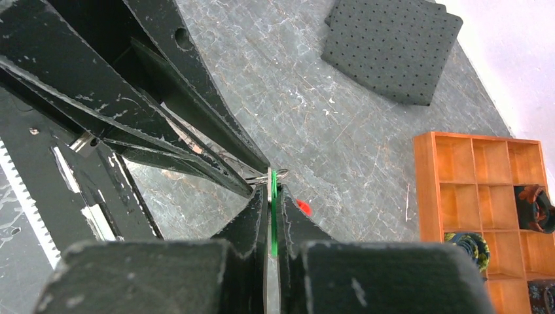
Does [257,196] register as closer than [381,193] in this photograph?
Yes

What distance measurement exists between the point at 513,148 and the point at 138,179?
70.4 centimetres

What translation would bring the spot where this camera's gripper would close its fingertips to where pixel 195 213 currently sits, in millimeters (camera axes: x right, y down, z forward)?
(-119, 67, 273)

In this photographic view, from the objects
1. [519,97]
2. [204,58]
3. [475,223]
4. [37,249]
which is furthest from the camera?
[519,97]

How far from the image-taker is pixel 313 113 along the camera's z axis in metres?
0.497

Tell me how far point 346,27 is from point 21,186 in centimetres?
56.0

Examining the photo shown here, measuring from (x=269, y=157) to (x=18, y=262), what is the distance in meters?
0.361

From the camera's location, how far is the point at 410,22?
54.9 centimetres

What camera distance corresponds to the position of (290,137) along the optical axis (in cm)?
47.9

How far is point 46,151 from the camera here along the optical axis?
38.4 cm

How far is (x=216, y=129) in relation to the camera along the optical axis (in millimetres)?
144

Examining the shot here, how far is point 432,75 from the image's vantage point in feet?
1.681

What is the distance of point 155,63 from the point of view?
4.78 inches

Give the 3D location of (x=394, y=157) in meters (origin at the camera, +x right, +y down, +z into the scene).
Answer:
(0.221, -0.001, 0.523)

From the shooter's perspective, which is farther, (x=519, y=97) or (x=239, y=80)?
(x=519, y=97)

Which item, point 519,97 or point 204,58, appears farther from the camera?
point 519,97

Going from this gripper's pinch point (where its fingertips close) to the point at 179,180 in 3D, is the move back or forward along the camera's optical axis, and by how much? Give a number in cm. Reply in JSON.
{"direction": "forward", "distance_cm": 27.5}

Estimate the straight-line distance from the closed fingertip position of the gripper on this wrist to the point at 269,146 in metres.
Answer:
0.320

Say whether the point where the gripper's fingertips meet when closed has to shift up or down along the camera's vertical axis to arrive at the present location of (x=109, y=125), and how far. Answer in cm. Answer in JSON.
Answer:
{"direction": "up", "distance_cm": 3.2}

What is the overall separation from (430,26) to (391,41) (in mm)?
100

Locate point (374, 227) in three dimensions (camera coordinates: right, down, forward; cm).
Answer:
(17.0, 12.2, 48.9)

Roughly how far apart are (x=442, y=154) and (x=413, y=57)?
192 mm

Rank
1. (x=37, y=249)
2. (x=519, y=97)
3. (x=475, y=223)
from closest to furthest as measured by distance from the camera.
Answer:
(x=37, y=249), (x=475, y=223), (x=519, y=97)

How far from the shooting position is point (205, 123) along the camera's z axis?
14.6 cm

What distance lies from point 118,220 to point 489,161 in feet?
2.202

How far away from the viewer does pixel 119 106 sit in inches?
4.20

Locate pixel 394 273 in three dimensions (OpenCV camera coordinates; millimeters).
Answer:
(13, 13, 31)
